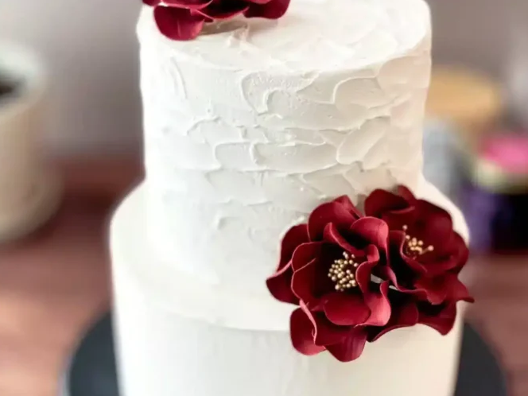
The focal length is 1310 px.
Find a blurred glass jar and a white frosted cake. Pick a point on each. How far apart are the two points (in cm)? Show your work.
Blurred glass jar: pixel (508, 192), depth: about 96.4 cm
White frosted cake: pixel (234, 224), depth: about 71.3 cm
Difference in the image plane: about 19.6 cm
Depth difference = 96.4 - 71.3 = 25.1 cm
Distance = sqrt(difference in the image plane^2 + depth difference^2) = sqrt(19.6^2 + 25.1^2) = 31.8 cm
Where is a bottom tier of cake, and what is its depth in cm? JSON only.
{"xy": [258, 374], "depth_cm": 72.4}
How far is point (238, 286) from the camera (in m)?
0.734
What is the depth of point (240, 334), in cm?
71.5
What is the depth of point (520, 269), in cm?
96.7
